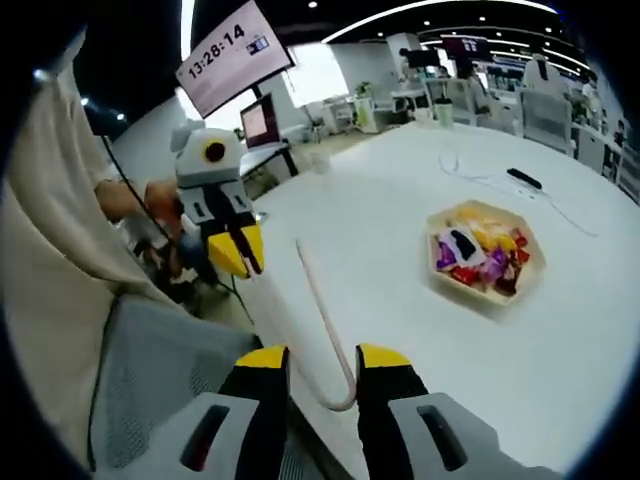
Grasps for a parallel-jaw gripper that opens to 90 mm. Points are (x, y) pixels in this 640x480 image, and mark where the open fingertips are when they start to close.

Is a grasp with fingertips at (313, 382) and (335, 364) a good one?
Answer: No

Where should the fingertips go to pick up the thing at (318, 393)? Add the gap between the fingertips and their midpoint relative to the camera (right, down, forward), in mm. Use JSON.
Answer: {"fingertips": [[296, 396], [330, 375]], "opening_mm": 51, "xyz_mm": [-13, 169, 218]}

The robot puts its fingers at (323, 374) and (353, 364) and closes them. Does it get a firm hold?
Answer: No

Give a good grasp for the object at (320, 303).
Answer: [[312, 309], [331, 300]]

